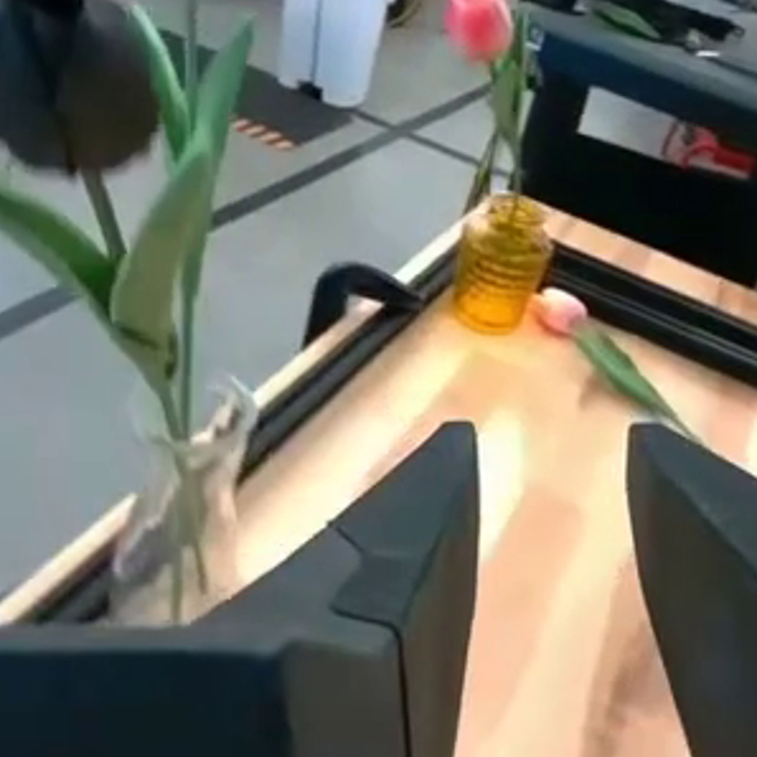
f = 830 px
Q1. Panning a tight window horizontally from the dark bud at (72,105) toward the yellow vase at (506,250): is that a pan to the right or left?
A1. right

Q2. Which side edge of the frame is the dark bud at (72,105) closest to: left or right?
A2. left

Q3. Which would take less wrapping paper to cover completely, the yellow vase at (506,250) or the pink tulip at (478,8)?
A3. the pink tulip

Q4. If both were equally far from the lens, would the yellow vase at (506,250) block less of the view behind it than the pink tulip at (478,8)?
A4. no

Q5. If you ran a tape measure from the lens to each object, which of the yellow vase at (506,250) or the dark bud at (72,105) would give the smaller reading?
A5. the dark bud

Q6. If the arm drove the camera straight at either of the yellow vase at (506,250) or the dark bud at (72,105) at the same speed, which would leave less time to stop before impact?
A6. the dark bud

